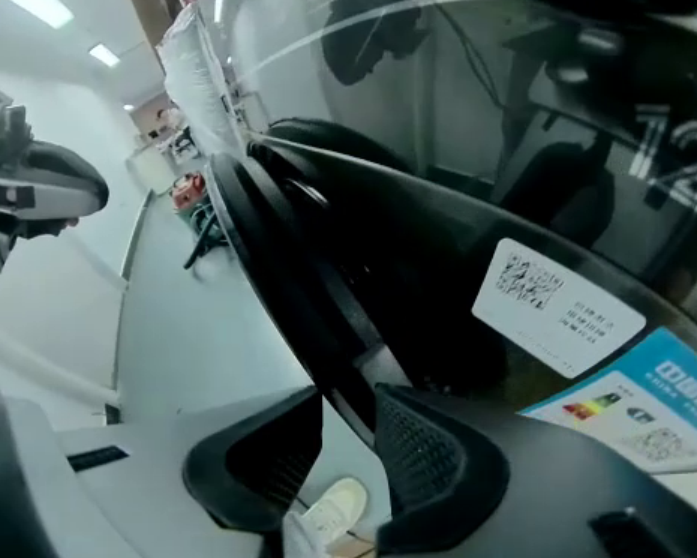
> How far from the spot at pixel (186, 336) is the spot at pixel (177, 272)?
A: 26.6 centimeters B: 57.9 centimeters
B
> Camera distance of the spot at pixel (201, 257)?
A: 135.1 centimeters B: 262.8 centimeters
A
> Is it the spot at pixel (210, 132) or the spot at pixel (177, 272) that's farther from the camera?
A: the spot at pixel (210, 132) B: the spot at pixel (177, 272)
B
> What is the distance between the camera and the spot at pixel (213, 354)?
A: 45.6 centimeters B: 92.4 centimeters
B
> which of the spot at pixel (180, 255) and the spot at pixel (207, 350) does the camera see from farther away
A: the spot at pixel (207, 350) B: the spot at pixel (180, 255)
B
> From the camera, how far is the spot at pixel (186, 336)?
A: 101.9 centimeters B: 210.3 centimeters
A
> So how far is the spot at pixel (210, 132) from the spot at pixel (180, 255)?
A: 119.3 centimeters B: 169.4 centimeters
A
